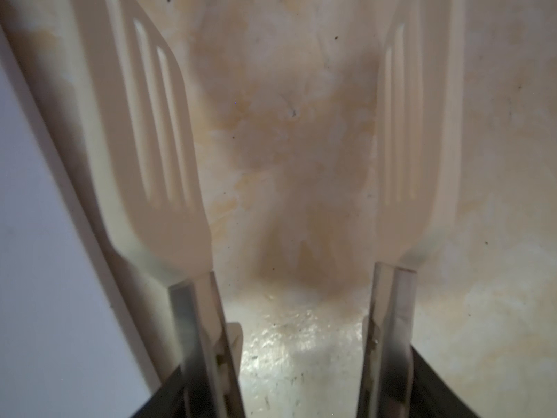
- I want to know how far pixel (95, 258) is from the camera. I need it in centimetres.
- About 12.3 cm
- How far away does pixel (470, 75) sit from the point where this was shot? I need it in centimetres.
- About 10.2 cm
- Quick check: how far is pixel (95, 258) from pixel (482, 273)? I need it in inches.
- About 7.5 in
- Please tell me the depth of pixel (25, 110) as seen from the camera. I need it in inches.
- About 4.6 in
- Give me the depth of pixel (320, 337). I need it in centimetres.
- About 12.1 cm
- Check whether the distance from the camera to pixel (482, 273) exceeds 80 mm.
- Yep
